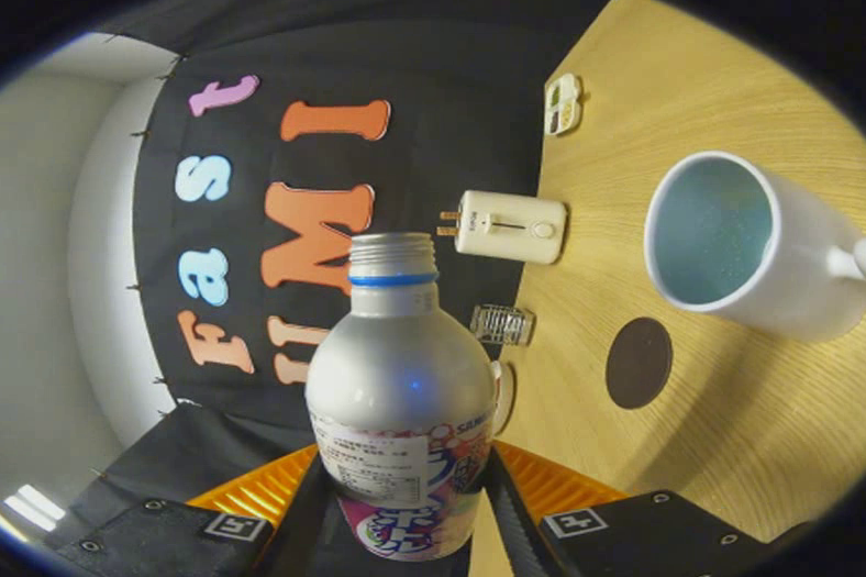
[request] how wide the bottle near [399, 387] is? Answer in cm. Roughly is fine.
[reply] ~6 centimetres
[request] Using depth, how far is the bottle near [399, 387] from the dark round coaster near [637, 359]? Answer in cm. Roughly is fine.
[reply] ~19 centimetres
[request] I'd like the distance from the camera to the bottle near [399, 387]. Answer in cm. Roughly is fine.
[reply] ~9 centimetres
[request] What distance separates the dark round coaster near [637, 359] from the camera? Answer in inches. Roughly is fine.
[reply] ~8 inches
